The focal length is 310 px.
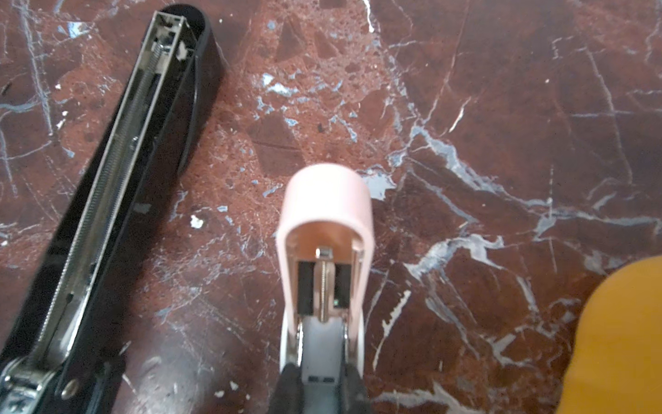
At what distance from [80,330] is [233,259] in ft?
0.181

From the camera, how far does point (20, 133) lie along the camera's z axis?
144mm

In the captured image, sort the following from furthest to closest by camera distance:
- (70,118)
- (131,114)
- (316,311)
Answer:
(70,118), (131,114), (316,311)

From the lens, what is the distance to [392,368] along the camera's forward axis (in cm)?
12.4

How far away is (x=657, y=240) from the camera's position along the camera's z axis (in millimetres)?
138

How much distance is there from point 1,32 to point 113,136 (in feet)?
0.399

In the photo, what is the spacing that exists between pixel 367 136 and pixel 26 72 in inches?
7.00

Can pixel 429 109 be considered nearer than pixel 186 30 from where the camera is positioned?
No

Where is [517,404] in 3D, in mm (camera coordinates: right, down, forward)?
(70, 69, 122)

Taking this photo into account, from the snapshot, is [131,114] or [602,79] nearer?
[131,114]

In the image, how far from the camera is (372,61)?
156mm

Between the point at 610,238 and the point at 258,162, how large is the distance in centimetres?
15.5

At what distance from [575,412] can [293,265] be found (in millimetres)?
105

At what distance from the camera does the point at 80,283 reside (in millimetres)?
105

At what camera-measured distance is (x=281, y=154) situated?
0.471 feet

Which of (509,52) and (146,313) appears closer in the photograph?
(146,313)

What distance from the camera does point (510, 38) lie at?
160 mm

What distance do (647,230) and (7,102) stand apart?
0.303m

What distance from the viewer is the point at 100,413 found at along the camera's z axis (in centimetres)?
11.3

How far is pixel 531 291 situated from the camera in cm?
13.2

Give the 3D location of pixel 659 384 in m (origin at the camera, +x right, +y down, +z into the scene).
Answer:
(0.083, 0.042, 0.084)

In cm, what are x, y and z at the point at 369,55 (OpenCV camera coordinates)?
(1.9, -7.1, 15.6)

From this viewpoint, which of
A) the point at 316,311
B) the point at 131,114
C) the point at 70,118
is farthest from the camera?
the point at 70,118
